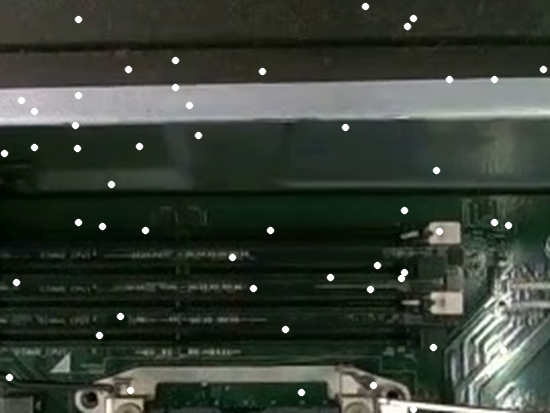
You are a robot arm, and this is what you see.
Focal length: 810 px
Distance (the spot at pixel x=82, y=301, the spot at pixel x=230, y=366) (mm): 50
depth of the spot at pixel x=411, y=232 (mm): 254
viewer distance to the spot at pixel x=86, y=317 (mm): 247
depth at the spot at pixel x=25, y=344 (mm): 245
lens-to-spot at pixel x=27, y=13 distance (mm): 107
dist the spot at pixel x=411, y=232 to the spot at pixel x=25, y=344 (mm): 125
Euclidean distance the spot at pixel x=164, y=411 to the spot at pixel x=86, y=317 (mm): 38
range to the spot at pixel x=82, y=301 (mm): 248
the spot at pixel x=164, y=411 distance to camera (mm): 244
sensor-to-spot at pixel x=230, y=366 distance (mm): 249
